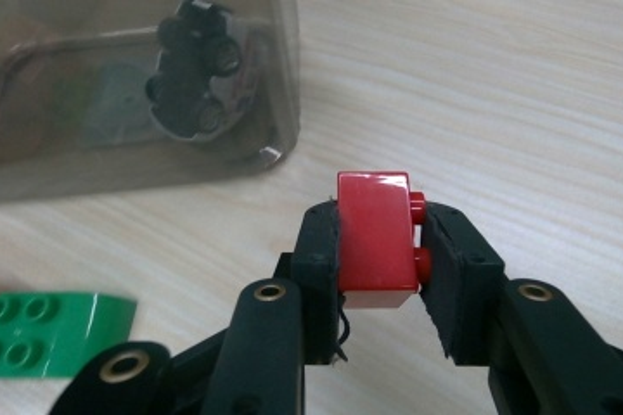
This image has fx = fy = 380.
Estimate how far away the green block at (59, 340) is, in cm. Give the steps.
Real span: about 3.2 cm
Opposite edges: (59, 293), (59, 377)
Apparent span = 377 - 293 = 84 px
Depth = focal length * real span / apparent span = 380 * 3.2 / 84 = 14.5 cm
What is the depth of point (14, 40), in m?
0.254
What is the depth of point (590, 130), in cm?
19.4
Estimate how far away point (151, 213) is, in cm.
18.6
